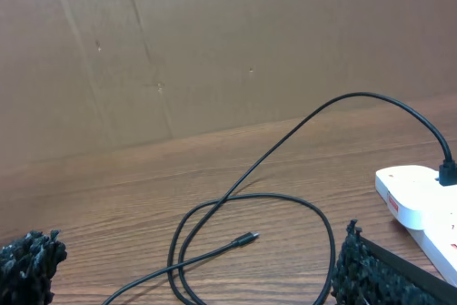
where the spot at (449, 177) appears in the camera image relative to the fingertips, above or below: above
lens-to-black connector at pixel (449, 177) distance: 26.0 centimetres
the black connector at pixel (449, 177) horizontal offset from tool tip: right 22.2 centimetres
